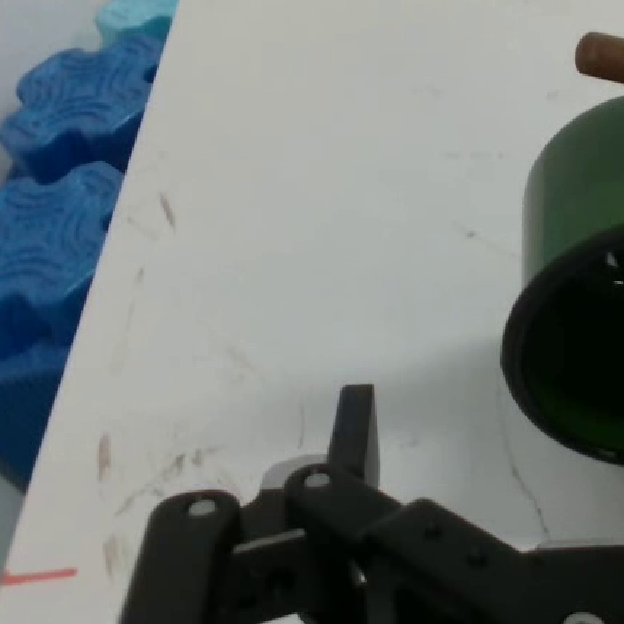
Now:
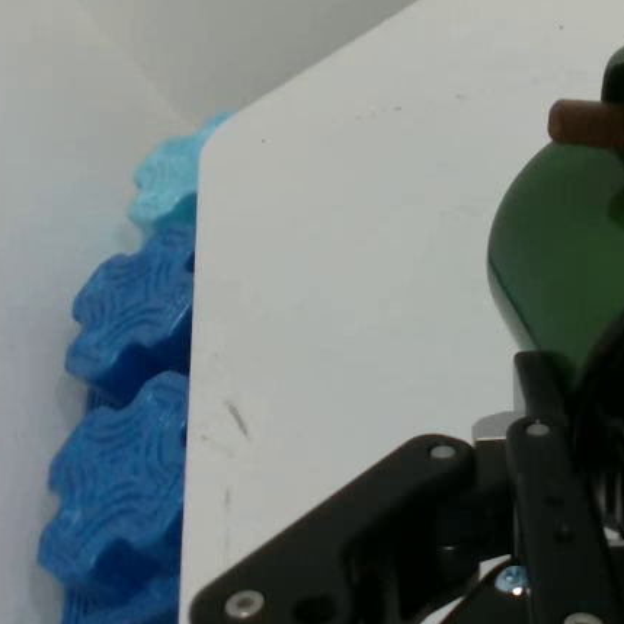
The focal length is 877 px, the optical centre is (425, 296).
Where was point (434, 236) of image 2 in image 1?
[396, 104]
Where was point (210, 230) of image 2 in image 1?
[180, 45]
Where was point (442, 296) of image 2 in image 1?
[390, 154]
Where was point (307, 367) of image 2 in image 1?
[246, 184]
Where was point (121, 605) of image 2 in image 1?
out of view
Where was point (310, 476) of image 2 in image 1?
[226, 272]
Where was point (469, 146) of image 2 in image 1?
[450, 37]
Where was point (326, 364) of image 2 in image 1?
[265, 185]
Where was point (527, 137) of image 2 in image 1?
[505, 44]
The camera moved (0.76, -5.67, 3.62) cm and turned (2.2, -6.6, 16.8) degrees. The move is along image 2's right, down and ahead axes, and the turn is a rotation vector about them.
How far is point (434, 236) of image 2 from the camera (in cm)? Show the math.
Same point in image 1: (396, 104)
Lens distortion: small
Without the rotation = (396, 104) rotated by (-2.2, 6.6, -16.8) degrees = (447, 140)
Disparity in y = 140 − 236 = -96 px
Pixels from centre = 140 − 296 = -156 px
Depth = (focal length × move down − pixels from centre × move ahead) ÷ disparity = (877 × (-5.67) − (-156) × 3.62) ÷ (-96) = (-4972.59 − (-564.72)) ÷ (-96) = -4407.87 ÷ (-96) = 45.9 cm
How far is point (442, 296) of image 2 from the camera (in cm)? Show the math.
Same point in image 1: (390, 154)
Lens distortion: small
Without the rotation = (390, 154) rotated by (-2.2, 6.6, -16.8) degrees = (455, 189)
Disparity in y = 189 − 296 = -107 px
Pixels from centre = 189 − 296 = -107 px
Depth = (focal length × move down − pixels from centre × move ahead) ÷ disparity = (877 × (-5.67) − (-107) × 3.62) ÷ (-107) = (-4972.59 − (-387.34)) ÷ (-107) = -4585.25 ÷ (-107) = 42.9 cm
